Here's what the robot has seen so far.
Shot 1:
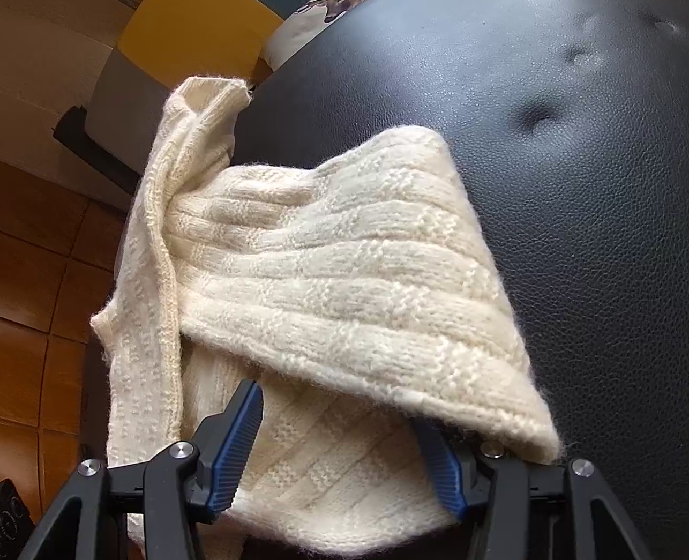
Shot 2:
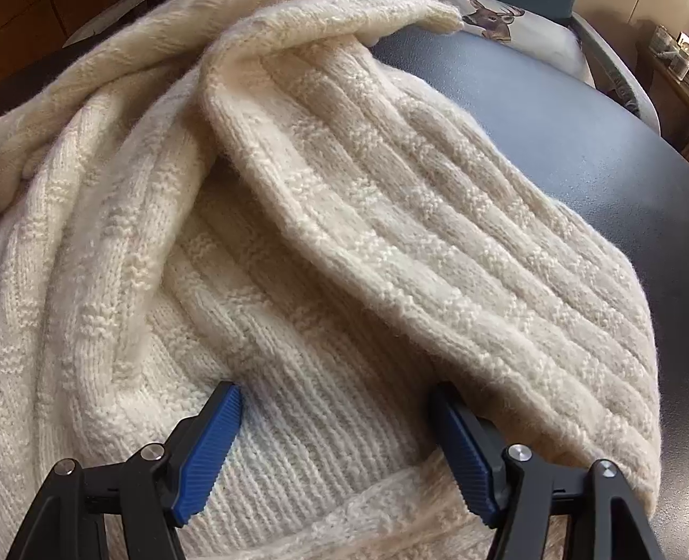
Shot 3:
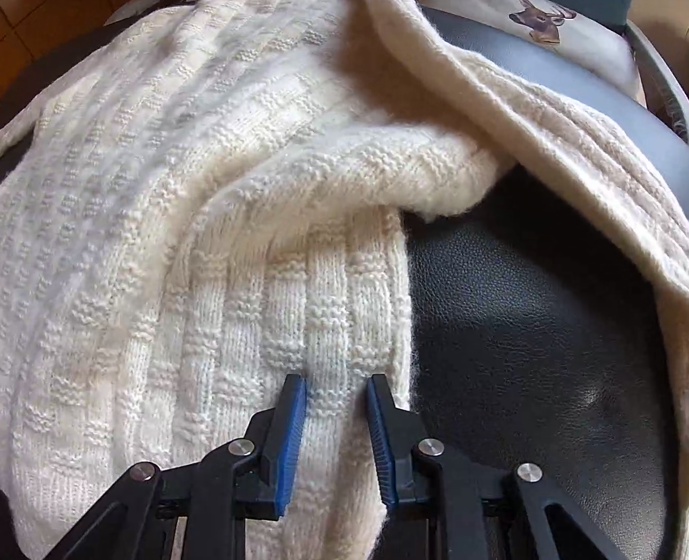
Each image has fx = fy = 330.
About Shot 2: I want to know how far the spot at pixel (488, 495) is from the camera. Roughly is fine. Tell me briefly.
Roughly 57 millimeters.

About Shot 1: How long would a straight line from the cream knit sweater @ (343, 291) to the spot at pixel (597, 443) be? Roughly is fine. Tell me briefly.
~104 millimeters

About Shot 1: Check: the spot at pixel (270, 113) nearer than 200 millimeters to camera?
no

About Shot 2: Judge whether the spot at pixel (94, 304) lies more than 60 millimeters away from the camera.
yes

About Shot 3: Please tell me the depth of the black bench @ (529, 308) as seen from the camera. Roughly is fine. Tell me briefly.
The camera is 135 millimeters from the black bench @ (529, 308).

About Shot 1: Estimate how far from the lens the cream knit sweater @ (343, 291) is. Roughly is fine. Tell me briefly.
107 millimeters, roughly.

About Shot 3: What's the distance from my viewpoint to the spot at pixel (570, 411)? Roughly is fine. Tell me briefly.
Somewhere near 118 millimeters.

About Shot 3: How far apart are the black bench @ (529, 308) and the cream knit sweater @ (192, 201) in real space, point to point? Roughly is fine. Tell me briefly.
Straight line: 164 millimeters.

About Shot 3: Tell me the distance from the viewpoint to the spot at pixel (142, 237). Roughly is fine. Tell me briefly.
The depth is 129 millimeters.

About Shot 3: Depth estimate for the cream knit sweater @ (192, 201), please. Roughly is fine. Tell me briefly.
140 millimeters, roughly.

